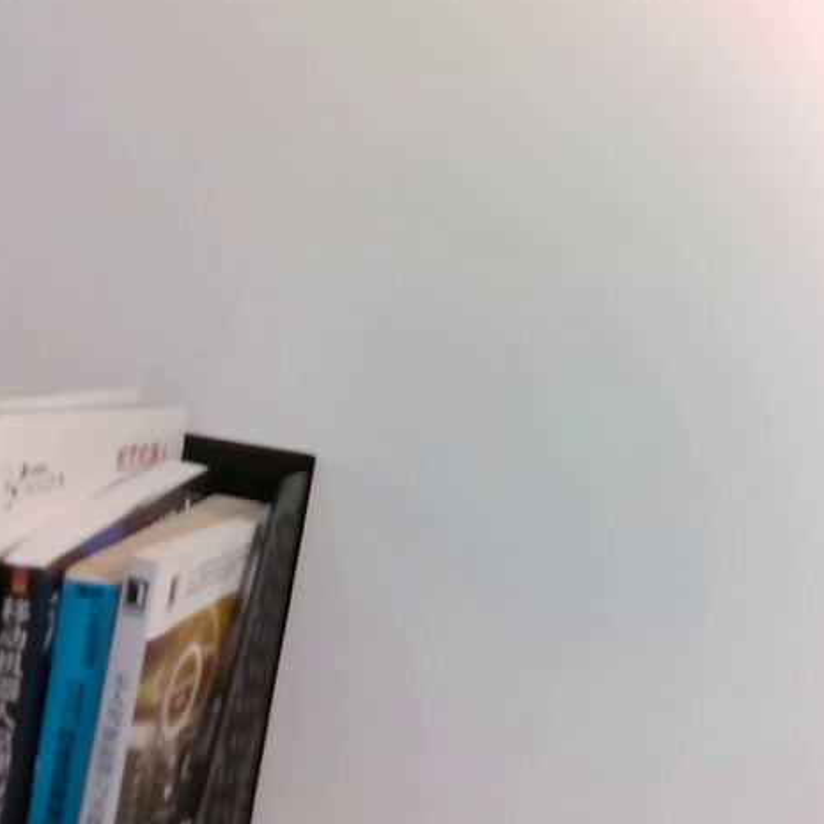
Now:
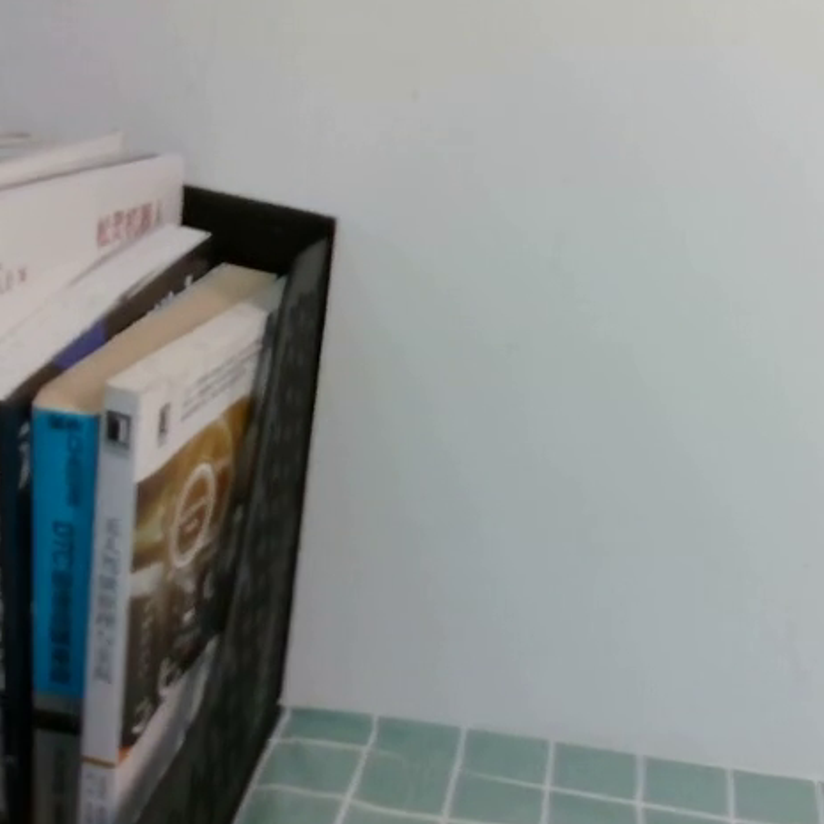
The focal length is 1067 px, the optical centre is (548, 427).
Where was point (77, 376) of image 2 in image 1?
[100, 558]
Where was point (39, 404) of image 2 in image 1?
[70, 576]
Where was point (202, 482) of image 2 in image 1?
[192, 662]
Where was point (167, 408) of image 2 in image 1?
[177, 579]
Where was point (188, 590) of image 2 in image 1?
[170, 765]
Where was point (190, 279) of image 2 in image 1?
[189, 502]
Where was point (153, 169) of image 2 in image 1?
[163, 415]
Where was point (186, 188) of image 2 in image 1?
[187, 436]
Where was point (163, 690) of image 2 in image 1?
out of view
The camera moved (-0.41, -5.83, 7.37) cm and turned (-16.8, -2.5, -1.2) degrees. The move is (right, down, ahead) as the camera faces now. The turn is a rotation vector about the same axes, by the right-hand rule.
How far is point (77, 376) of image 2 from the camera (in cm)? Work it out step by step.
Match in image 1: (100, 558)
Lens distortion: small
Corrected for the turn = (100, 558) rotated by (16.8, 2.5, 1.2) degrees = (151, 234)
Parallax in y = 234 - 376 = -142 px
Pixels from centre = 234 - 427 = -193 px
Depth = (focal length × move down - pixels from centre × move ahead) / parallax = (1067 × (-5.83) - (-193) × 7.37) / (-142) = (-6220.61 - (-1422.41)) / (-142) = -4798.2 / (-142) = 33.8 cm
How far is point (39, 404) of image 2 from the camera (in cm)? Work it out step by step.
Match in image 1: (70, 576)
Lens distortion: small
Corrected for the turn = (70, 576) rotated by (16.8, 2.5, 1.2) degrees = (124, 251)
Parallax in y = 251 - 404 = -153 px
Pixels from centre = 251 - 427 = -176 px
Depth = (focal length × move down - pixels from centre × move ahead) / parallax = (1067 × (-5.83) - (-176) × 7.37) / (-153) = (-6220.61 - (-1297.12)) / (-153) = -4923.49 / (-153) = 32.2 cm
